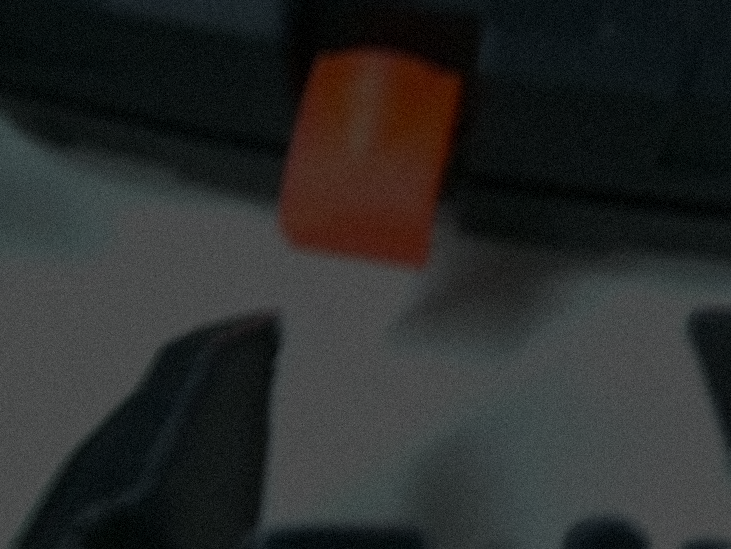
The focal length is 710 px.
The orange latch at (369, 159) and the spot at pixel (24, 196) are 0.11 m apart.
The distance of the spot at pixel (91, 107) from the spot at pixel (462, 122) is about 0.09 m.
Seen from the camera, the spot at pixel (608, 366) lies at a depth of 0.16 m.
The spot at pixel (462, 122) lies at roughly 0.15 m from the camera.
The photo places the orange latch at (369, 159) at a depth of 0.13 m.
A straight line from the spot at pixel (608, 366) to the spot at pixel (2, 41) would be 0.15 m long.
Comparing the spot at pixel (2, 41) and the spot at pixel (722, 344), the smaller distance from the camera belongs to the spot at pixel (722, 344).
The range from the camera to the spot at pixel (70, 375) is 0.17 m.
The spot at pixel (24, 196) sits 0.19 m from the camera.
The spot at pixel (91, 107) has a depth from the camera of 0.18 m.
